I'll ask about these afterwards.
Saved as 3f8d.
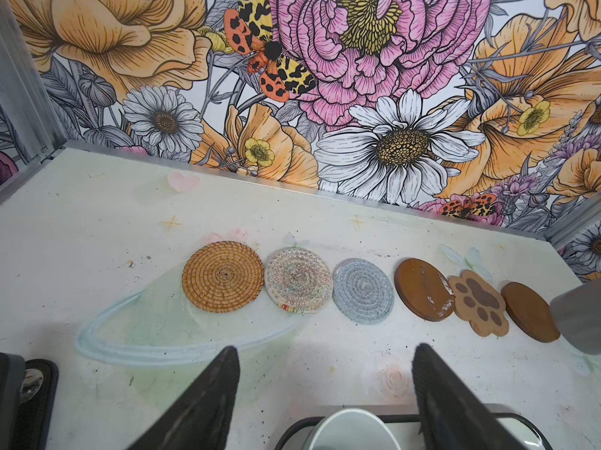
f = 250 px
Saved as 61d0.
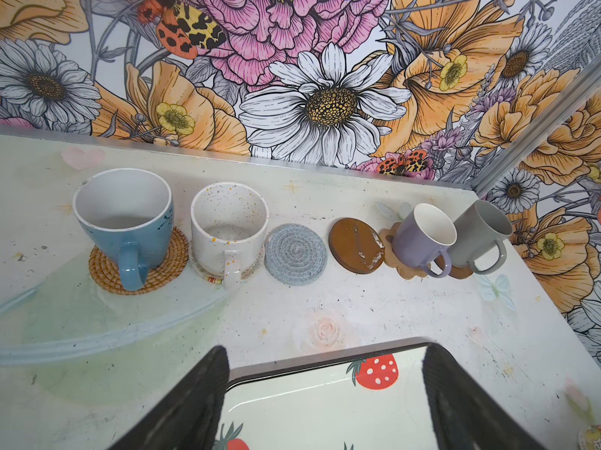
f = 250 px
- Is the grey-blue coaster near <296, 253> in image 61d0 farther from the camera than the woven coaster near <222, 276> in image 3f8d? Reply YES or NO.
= YES
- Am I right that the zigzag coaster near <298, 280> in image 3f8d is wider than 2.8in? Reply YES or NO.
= YES
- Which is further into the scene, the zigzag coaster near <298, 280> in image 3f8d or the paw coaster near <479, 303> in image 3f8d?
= paw coaster
